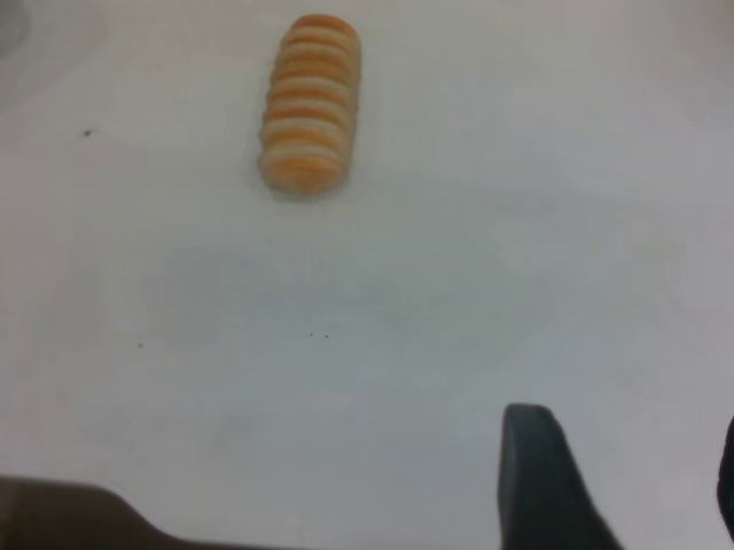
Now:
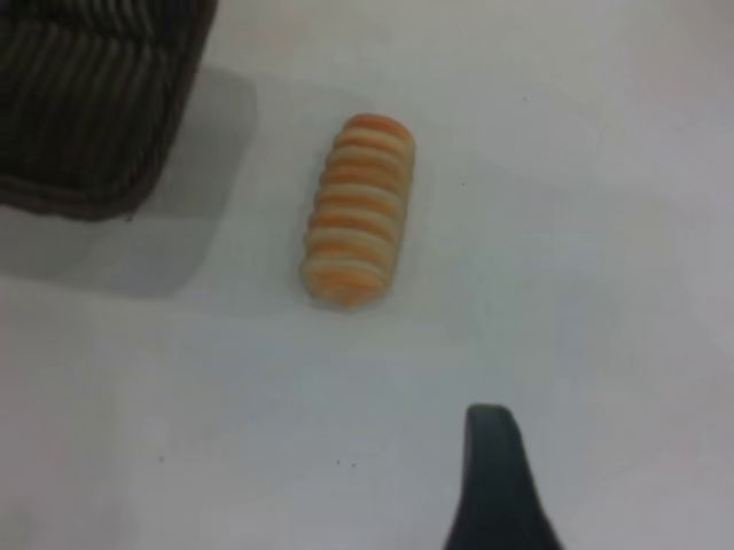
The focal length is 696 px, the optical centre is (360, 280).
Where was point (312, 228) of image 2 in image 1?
[267, 122]
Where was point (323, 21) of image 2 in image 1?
out of view
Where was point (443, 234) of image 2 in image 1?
[394, 127]
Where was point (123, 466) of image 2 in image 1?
[101, 355]
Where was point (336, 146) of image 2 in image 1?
[284, 46]
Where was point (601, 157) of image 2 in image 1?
[539, 49]
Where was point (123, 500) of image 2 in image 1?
[104, 384]
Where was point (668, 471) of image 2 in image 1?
[618, 320]
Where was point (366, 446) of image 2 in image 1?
[335, 320]
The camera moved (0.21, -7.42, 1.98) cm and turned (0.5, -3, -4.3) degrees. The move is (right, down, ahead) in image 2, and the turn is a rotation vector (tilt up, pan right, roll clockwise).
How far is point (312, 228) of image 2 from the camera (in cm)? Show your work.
Same point in image 1: (267, 122)
Lens distortion: small
Corrected for the turn = (267, 122) rotated by (-0.5, 3, 4.3) degrees = (316, 124)
Parallax in y = 124 − 228 = -104 px
Pixels from centre = 124 − 280 = -156 px
Depth = (focal length × move down − pixels from centre × move ahead) ÷ parallax = (696 × (-7.42) − (-156) × 1.98) ÷ (-104) = (-5164.32 − (-308.88)) ÷ (-104) = -4855.44 ÷ (-104) = 46.7 cm
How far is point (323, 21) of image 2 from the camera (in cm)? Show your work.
Same point in image 1: out of view, so can't triangulate
Depth ≈ 59.1 cm
